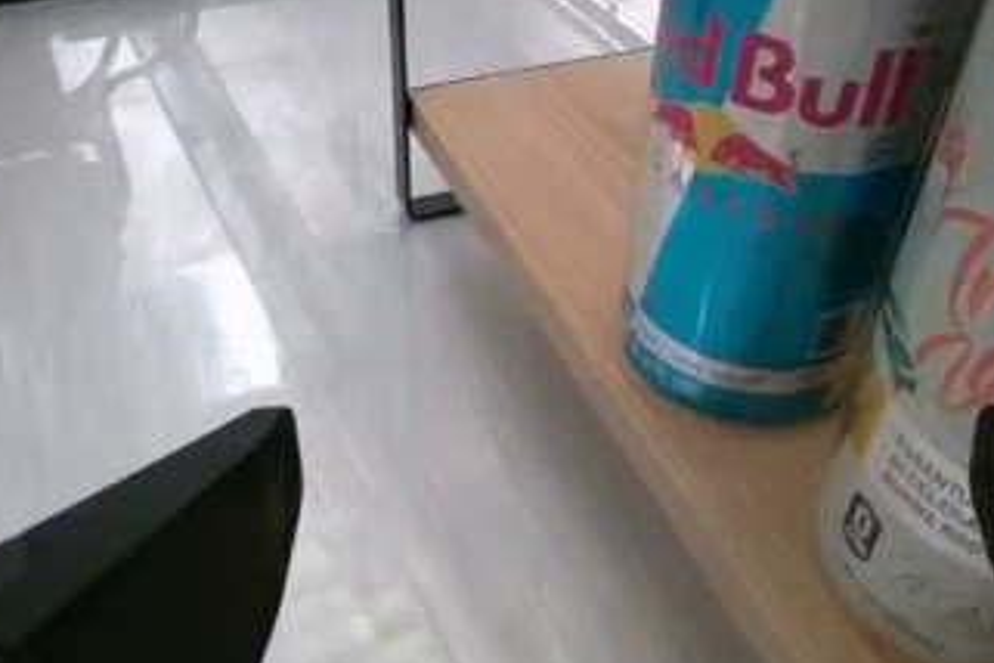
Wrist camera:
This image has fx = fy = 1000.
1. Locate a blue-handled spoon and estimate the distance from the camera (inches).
I can't see the blue-handled spoon here.
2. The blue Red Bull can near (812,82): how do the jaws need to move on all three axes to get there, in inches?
right: 1.2 inches, up: 1.3 inches and forward: 2.4 inches
